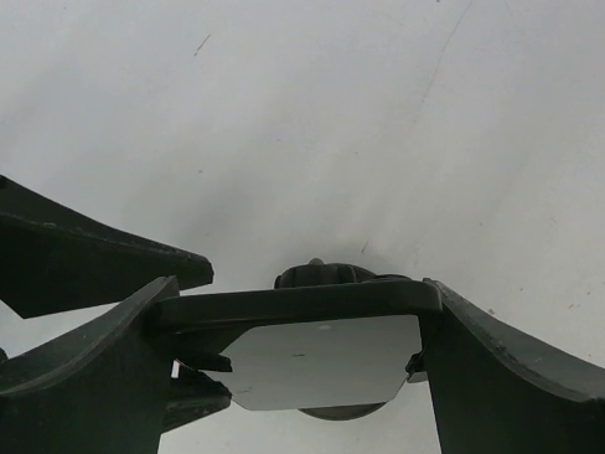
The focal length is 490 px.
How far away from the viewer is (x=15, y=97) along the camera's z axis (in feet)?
1.492

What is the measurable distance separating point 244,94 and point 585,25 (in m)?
0.298

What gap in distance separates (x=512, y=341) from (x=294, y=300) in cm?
4.7

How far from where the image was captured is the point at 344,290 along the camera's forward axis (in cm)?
11.3

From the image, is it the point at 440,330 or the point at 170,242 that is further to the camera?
the point at 170,242

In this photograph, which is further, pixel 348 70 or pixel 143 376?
pixel 348 70

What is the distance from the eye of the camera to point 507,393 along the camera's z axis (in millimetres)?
84

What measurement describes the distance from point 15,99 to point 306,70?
0.903ft

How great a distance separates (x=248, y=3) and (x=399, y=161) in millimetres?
211

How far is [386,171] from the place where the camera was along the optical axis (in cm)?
39.7

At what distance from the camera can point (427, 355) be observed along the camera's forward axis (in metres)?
0.139

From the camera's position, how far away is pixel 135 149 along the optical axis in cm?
42.7

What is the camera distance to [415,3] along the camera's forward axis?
0.436 m

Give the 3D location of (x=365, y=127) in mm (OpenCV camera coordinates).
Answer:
(53, -84, 410)

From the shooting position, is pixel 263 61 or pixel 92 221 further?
pixel 263 61

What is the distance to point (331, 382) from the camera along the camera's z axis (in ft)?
0.568

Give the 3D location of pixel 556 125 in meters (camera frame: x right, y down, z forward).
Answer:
(0.206, -0.082, 0.392)

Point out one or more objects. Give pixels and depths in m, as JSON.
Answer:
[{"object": "phone", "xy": [315, 362], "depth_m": 0.146}]
